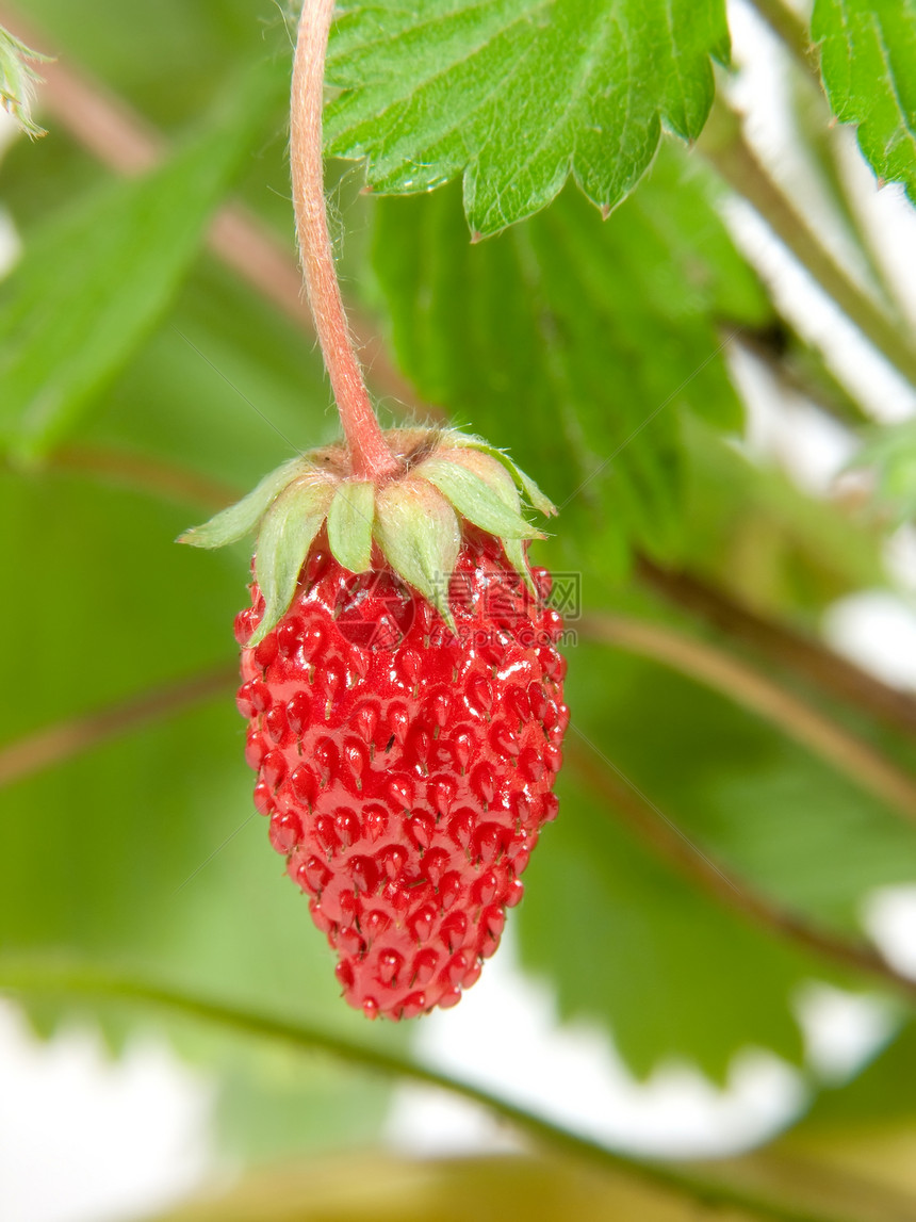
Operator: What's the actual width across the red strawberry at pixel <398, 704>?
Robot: 0.010 meters
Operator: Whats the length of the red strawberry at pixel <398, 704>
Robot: 0.019 meters
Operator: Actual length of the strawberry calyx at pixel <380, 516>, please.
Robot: 0.011 meters
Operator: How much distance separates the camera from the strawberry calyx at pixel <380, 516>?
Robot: 0.062 meters
